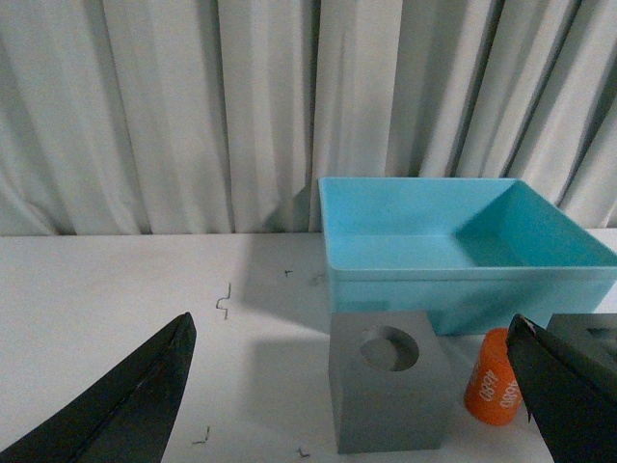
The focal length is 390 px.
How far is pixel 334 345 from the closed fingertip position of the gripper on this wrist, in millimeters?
237

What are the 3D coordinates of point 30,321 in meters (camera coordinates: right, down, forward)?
(-0.339, 0.103, 0.465)

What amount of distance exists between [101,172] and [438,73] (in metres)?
0.495

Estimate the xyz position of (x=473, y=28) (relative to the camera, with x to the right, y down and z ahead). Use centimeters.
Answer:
(20.8, -26.2, 47.9)

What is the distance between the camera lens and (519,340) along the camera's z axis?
0.095 meters

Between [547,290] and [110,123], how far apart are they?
0.584 meters

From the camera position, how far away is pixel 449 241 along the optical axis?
0.622m

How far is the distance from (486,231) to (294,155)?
339 mm

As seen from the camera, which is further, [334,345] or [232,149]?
[232,149]

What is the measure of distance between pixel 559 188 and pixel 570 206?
0.136ft

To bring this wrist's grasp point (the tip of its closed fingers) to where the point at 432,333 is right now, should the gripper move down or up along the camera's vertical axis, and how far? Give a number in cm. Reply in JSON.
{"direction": "down", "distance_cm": 6.3}

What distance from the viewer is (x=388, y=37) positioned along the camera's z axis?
1.553 ft

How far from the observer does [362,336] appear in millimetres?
336

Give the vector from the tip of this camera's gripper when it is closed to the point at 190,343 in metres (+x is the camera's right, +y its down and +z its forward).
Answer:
(-0.039, 0.006, -0.003)

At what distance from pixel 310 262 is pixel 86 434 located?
20.14 inches

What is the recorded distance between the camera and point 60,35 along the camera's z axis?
0.457 m

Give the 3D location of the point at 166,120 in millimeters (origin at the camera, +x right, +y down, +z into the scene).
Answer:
(-193, -159, 521)

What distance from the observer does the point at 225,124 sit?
539mm

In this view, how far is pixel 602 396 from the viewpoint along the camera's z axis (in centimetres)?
7.2

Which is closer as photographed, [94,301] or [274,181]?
[94,301]

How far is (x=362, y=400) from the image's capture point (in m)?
0.289

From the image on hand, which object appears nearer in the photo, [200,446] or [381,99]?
[200,446]

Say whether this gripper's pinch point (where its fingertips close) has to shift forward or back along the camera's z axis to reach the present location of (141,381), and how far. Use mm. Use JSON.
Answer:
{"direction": "back", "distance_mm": 28}

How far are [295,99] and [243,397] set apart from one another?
0.374 metres

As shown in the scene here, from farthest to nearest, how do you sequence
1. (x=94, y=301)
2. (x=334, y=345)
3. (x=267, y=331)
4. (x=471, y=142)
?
1. (x=471, y=142)
2. (x=94, y=301)
3. (x=267, y=331)
4. (x=334, y=345)

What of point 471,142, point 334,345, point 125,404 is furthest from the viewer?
point 471,142

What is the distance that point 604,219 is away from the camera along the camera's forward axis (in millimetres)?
648
